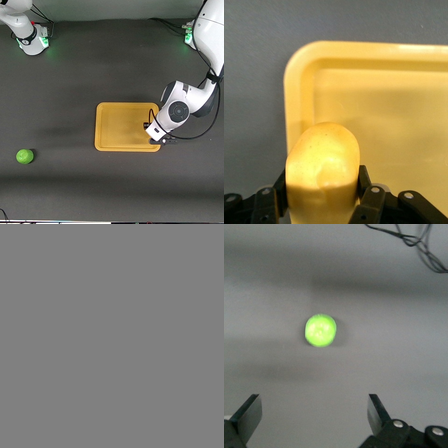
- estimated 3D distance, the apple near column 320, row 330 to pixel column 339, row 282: 13.8 cm
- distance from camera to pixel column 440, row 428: 10.0 cm
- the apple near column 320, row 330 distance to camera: 38.1 cm
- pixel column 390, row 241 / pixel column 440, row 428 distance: 43.5 cm
